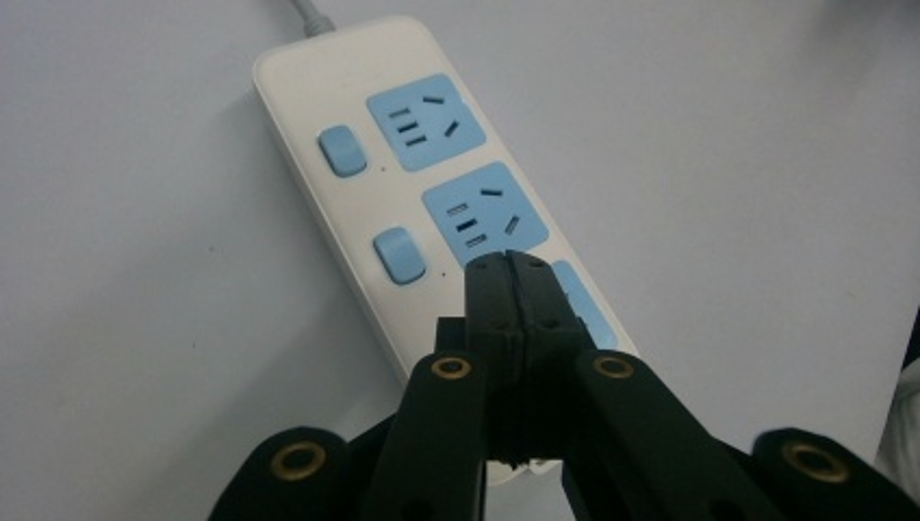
Depth of the small blue switch seen at <393, 244> from the viewer? Round it. Reply in plain English.
Its depth is about 6 inches.
